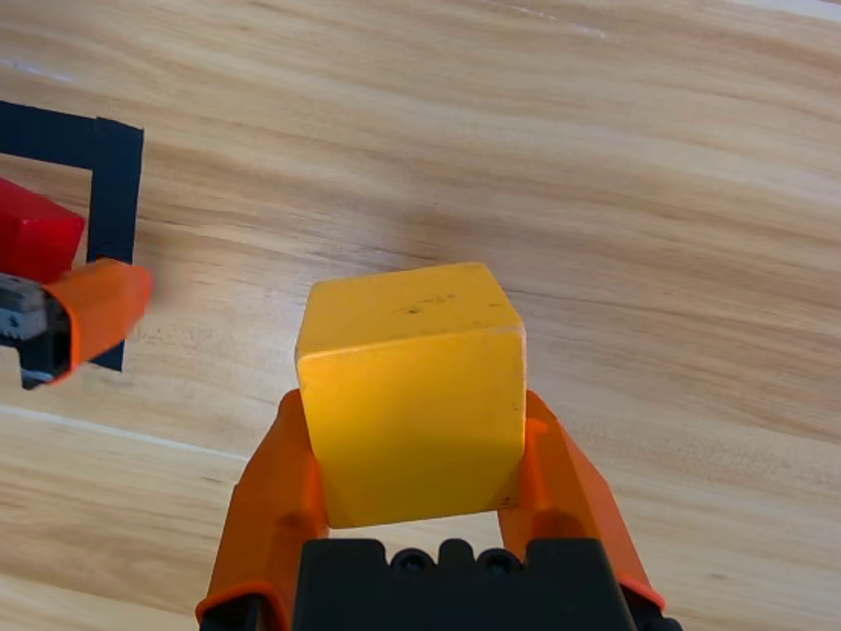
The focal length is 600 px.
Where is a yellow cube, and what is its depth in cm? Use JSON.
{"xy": [409, 356], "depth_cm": 11.0}
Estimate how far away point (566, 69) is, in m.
0.220
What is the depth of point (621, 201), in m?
0.231
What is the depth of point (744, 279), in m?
0.235
